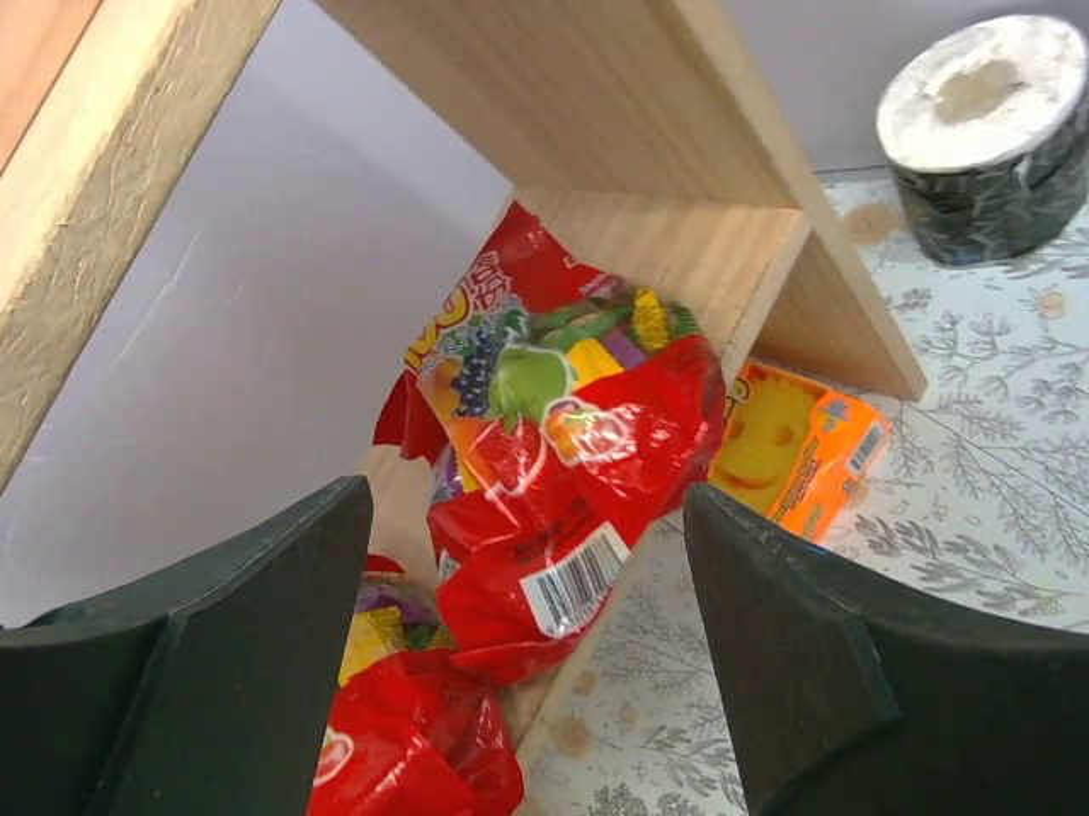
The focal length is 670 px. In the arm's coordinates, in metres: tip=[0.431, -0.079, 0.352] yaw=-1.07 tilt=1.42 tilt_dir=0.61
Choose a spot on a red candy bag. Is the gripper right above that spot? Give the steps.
Red candy bag: pixel (562, 391)
Spot straight below the gripper: (867, 673)
Offset right in the image ≈ -0.027 m
Offset up in the image ≈ 0.065 m
Image right, in the arm's axes = (cos(yaw), sin(yaw)) = (cos(-1.07), sin(-1.07)) = (0.480, -0.877)
Image up, in the arm's axes = (-sin(yaw), cos(yaw)) = (0.877, 0.480)
Move = offset right × image right + offset up × image up = -0.027 × (0.480, -0.877) + 0.065 × (0.877, 0.480) = (0.044, 0.055) m
New position = tip + move = (0.431, -0.079) + (0.044, 0.055) = (0.475, -0.024) m
Length of the move = √(0.044² + 0.055²) = 0.070 m
Lined up (within 0.02 m)? 0.070 ≥ 0.02, so no
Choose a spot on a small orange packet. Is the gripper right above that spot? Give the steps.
Small orange packet: pixel (803, 441)
Spot straight below the gripper: (867, 673)
Offset right in the image ≈ 0.001 m
Offset up in the image ≈ 0.134 m
Image right, in the arm's axes = (cos(yaw), sin(yaw)) = (cos(-1.07), sin(-1.07)) = (0.480, -0.877)
Image up, in the arm's axes = (-sin(yaw), cos(yaw)) = (0.877, 0.480)
Move = offset right × image right + offset up × image up = 0.001 × (0.480, -0.877) + 0.134 × (0.877, 0.480) = (0.118, 0.063) m
New position = tip + move = (0.431, -0.079) + (0.118, 0.063) = (0.549, -0.016) m
Length of the move = √(0.118² + 0.063²) = 0.134 m
Lined up (within 0.02 m)? 0.134 ≥ 0.02, so no
